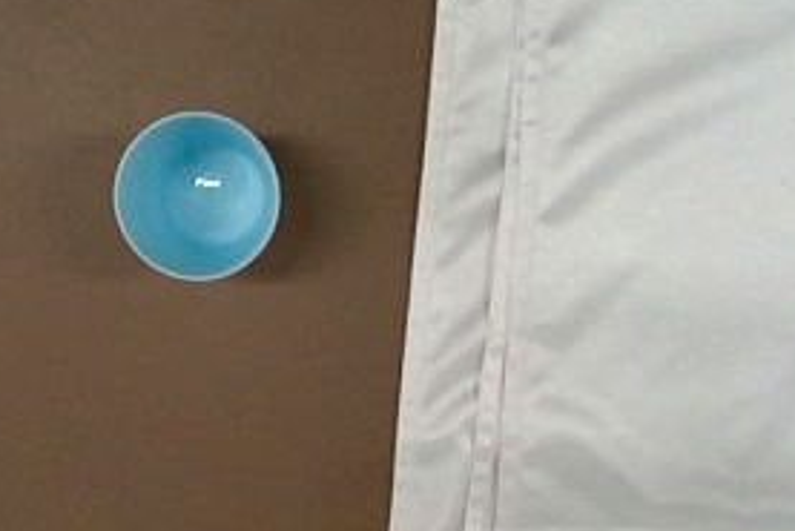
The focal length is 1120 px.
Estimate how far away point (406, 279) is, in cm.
59.2
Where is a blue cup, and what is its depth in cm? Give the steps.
Pixel: (196, 176)
Edges: (198, 113), (198, 279)
Apparent size = 279 - 113 = 166 px
True size ~ 8.3 cm
Depth = focal length * true size / apparent size = 1120 * 8.3 / 166 = 56.0 cm
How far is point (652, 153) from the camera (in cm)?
57.5
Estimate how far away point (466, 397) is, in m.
0.598
